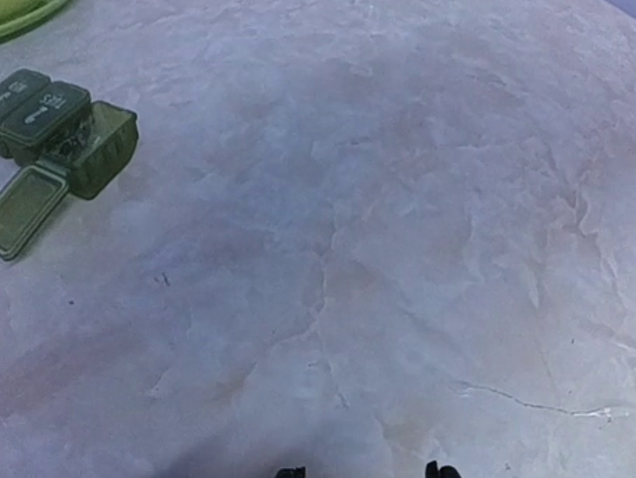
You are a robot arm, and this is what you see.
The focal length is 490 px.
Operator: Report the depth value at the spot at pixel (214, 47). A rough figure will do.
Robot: 11 in.
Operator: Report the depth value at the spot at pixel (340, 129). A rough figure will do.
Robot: 9 in.
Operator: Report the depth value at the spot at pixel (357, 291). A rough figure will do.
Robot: 7 in.
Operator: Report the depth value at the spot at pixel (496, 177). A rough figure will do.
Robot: 9 in.
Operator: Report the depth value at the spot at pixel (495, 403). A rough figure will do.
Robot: 6 in.
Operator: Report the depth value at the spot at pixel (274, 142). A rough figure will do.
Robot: 9 in.
